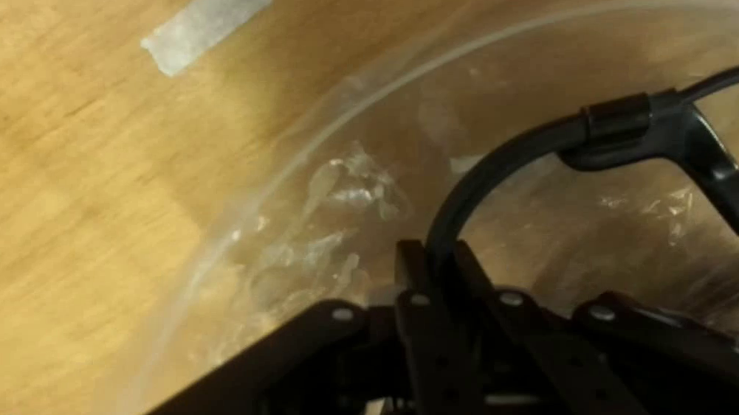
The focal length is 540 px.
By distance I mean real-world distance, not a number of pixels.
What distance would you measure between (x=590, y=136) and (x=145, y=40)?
133mm

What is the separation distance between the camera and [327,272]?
20.6cm

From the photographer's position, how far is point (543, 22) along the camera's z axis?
6.64 inches

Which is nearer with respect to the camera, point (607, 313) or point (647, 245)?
point (607, 313)

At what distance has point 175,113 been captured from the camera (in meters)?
0.178

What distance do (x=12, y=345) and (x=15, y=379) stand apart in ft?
0.070

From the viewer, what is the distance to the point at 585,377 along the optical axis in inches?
3.66

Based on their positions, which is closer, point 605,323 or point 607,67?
point 605,323

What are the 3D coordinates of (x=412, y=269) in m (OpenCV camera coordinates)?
(0.011, 0.017, 0.146)

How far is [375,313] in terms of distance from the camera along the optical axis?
12.9 centimetres

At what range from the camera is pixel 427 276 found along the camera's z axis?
0.143 metres

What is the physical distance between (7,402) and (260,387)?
21.5 cm

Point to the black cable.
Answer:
[533, 144]

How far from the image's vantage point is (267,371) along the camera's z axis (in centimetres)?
9.7

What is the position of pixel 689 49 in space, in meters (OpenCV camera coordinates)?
(0.098, -0.048, 0.174)

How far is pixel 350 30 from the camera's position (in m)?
0.168

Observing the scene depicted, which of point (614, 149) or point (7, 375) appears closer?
point (614, 149)

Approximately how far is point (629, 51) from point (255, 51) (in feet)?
0.378
